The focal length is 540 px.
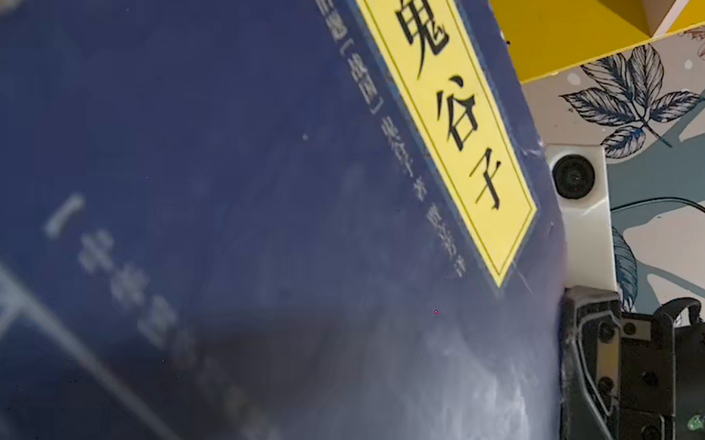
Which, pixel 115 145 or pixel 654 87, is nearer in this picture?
pixel 115 145

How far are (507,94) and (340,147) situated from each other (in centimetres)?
8.8

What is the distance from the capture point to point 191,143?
0.074 meters

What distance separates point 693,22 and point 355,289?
47.0 cm

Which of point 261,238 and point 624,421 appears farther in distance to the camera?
point 624,421

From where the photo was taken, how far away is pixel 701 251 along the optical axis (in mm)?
680

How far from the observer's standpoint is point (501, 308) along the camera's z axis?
155 millimetres

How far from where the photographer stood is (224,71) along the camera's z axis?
79mm

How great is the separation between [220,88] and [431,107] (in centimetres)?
6.4

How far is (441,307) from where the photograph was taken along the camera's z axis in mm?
128

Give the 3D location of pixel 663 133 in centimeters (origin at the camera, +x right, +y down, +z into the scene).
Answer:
(44.1, -11.4, 69.8)

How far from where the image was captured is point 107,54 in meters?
0.066

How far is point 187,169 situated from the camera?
0.073 meters

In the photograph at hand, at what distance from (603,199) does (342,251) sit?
0.207 metres

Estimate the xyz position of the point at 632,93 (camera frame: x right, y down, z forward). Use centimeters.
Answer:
(40.4, -17.1, 71.5)

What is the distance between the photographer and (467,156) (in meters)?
0.142

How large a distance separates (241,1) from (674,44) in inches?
31.45

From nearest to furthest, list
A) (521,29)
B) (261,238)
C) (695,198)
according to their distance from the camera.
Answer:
(261,238) < (521,29) < (695,198)

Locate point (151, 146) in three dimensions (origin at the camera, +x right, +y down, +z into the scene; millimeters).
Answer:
(-23, -9, 69)

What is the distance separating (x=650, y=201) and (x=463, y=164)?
68.7cm

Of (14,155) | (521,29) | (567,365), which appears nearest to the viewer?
(14,155)

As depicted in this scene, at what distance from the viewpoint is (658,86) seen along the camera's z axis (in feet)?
2.300
